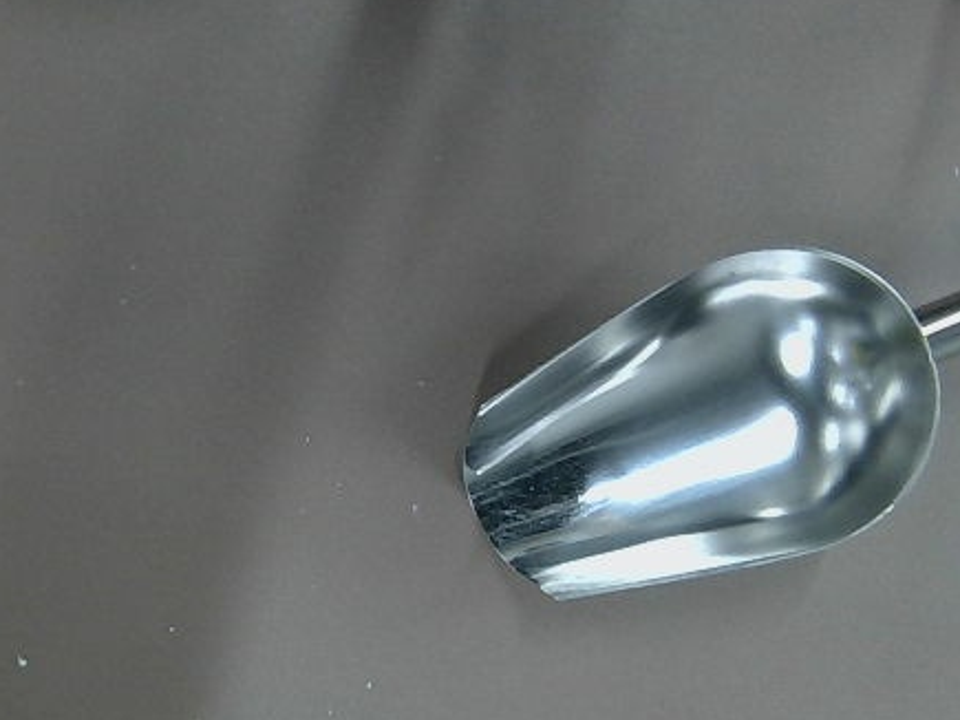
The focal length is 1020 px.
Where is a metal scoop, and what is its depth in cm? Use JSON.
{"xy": [709, 427], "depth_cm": 33.1}
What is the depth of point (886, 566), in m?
0.36
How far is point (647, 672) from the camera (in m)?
0.35
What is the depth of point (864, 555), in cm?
35.6
